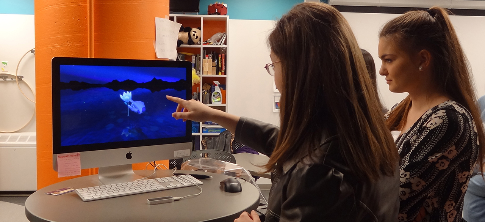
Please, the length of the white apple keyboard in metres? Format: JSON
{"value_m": 0.4}
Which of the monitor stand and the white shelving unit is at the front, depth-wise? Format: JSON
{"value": "monitor stand"}
